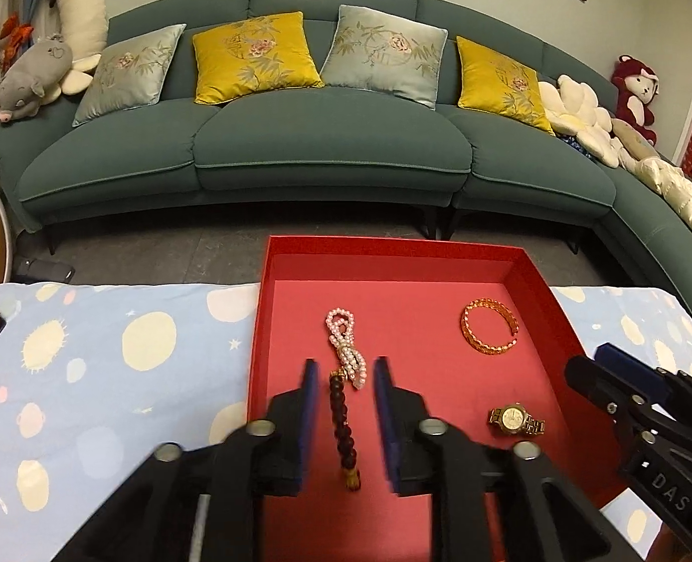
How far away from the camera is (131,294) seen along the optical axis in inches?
9.40

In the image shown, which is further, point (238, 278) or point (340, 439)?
point (238, 278)

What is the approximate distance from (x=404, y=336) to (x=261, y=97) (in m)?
0.849

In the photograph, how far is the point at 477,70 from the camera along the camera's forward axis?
90.2 cm

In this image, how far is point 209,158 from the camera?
25.01 inches

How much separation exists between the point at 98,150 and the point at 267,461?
0.917 metres

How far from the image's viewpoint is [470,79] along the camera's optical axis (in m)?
0.918

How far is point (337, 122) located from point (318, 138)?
80 millimetres

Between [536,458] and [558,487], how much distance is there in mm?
11

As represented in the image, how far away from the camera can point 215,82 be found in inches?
30.41

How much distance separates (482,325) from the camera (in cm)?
25.5

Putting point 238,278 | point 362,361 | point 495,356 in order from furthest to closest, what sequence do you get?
point 238,278 > point 495,356 > point 362,361

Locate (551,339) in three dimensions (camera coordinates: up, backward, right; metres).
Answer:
(-0.049, -0.221, 0.178)

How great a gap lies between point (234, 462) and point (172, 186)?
30.59 inches

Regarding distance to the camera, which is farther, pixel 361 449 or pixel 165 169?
pixel 165 169

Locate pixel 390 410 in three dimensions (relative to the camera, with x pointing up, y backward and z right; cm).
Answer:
(-3.8, -8.6, 1.3)

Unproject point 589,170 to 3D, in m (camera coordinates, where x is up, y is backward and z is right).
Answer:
(0.401, -0.788, 0.854)

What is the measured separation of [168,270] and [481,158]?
921 mm

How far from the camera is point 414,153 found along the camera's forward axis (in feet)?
2.265

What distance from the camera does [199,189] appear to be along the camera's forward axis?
707mm

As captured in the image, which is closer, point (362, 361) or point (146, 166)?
point (362, 361)

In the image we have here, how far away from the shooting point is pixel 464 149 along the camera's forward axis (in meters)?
0.716

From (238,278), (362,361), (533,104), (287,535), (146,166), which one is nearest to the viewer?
(287,535)
